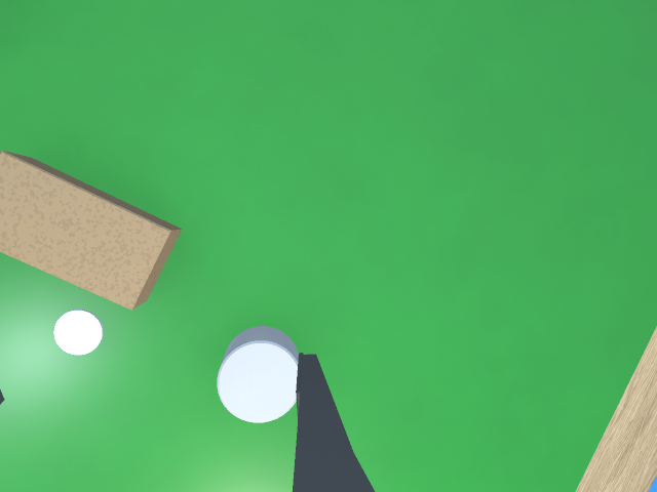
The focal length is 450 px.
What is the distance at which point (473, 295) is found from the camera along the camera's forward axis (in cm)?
26.1

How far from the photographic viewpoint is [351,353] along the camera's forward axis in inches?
10.03

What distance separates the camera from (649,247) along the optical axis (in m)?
0.27

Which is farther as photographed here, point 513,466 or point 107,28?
point 513,466

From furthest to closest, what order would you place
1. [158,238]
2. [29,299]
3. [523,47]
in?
[523,47]
[29,299]
[158,238]

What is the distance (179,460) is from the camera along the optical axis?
9.73 inches

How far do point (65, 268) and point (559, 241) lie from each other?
0.861ft

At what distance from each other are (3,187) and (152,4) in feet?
0.38

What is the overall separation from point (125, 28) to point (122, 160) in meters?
0.07

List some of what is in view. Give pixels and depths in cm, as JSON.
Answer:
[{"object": "cylinder", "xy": [259, 374], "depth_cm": 21.8}, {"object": "coin", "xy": [78, 332], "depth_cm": 23.5}, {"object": "box", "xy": [80, 232], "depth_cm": 20.8}]

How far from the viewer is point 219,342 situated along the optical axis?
9.68 inches

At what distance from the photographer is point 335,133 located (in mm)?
246

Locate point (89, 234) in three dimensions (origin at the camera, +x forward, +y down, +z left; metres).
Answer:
(0.209, -0.005, 0.110)

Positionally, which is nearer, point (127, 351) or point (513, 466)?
point (127, 351)

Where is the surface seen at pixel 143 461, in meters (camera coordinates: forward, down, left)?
(0.245, 0.117, 0.100)

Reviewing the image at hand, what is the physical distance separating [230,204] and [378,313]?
0.10 metres

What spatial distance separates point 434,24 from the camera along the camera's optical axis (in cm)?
24.9

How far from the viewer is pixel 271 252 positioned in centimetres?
24.6
